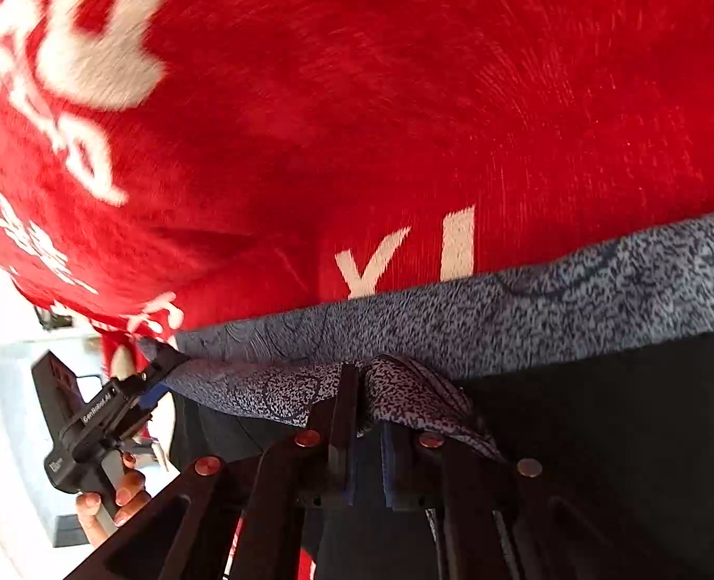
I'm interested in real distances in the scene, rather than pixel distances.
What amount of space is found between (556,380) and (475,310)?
0.038 metres

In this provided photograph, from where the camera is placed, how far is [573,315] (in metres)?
0.081

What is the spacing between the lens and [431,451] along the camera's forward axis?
0.070m

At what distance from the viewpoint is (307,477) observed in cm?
6.8

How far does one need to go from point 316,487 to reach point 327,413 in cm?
2.8

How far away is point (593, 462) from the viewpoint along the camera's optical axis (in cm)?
7.4

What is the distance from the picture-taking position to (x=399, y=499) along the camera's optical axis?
62mm

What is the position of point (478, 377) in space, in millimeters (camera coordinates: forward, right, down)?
(106, 43, 31)

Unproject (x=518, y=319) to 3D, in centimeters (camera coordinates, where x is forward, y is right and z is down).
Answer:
(9.4, 5.2, 1.0)

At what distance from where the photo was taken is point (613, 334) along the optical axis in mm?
71

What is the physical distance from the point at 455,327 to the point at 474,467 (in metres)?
0.057

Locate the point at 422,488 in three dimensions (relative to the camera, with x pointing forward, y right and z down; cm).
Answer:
(6.3, 1.5, 4.6)

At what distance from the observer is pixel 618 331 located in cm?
7.0

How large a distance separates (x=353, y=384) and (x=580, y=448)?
83 millimetres

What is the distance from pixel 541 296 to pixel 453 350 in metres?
0.038

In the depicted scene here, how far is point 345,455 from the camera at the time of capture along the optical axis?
0.072 metres

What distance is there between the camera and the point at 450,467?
0.063 meters

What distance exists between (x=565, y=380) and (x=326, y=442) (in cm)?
7.5

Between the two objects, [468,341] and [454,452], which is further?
[468,341]

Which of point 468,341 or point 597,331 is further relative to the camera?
point 468,341

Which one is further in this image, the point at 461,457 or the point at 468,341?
the point at 468,341
